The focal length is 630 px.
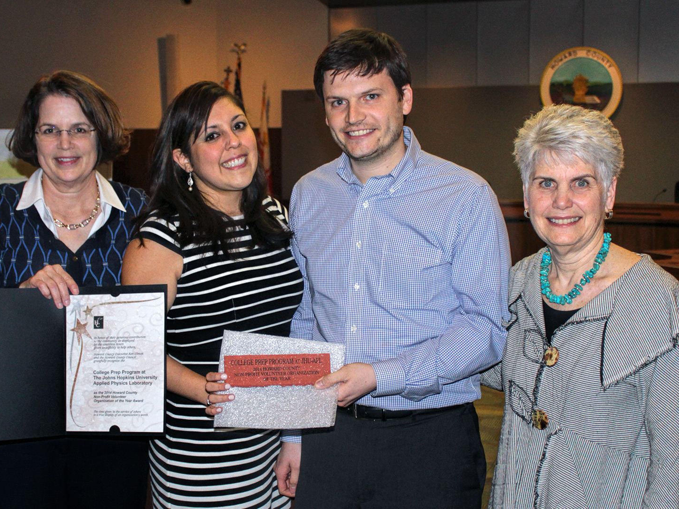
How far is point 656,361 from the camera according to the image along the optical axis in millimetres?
1348

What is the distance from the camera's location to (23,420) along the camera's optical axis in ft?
5.16

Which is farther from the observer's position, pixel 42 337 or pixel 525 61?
pixel 525 61

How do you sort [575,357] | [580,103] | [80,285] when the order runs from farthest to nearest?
[580,103]
[80,285]
[575,357]

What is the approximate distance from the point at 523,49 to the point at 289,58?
3526 mm

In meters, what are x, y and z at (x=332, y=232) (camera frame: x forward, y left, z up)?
(1.79, 0.02, 0.06)

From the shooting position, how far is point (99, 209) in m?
1.86

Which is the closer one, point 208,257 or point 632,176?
point 208,257

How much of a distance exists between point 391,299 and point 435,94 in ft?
26.7

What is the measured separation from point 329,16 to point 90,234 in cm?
874

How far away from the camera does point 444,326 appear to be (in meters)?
1.70

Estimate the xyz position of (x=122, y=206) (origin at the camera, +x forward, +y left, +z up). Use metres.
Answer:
(1.88, 0.66, 0.15)

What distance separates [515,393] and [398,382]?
0.29 m

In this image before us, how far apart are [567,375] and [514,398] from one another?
6.4 inches

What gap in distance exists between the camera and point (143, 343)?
60.1 inches

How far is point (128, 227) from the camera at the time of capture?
1.87m

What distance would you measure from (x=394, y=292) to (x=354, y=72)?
0.60m

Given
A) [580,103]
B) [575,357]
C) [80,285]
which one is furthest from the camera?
[580,103]

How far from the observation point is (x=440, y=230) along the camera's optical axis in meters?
1.67

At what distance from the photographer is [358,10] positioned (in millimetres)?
9624

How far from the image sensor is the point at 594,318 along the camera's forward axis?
4.71 ft

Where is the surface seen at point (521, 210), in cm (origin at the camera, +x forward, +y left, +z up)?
(711, -204, 49)

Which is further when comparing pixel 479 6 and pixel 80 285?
pixel 479 6
